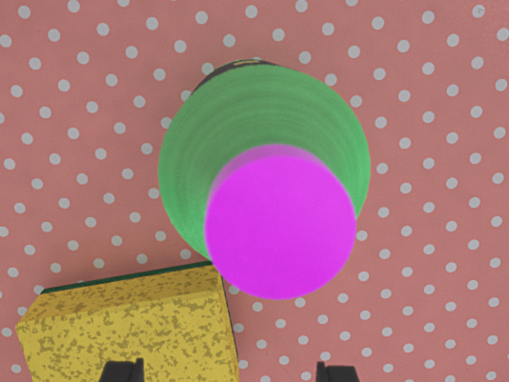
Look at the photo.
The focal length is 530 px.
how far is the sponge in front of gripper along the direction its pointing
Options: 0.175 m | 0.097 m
0.097 m
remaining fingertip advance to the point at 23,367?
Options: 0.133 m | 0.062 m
0.133 m
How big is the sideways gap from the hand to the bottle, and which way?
right by 0.007 m
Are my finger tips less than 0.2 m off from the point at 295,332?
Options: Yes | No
Yes
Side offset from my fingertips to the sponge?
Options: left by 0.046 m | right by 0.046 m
left by 0.046 m
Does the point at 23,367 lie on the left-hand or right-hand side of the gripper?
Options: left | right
left
